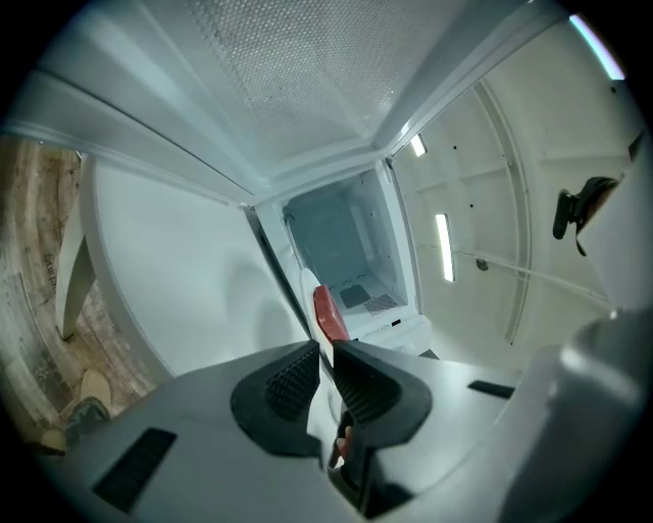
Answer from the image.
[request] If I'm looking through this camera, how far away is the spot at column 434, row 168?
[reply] Around 97.3in.
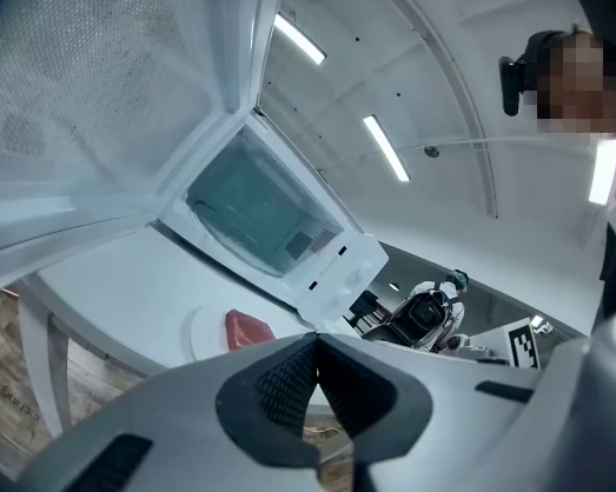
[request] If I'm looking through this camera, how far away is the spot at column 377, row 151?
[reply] Around 133.5in.
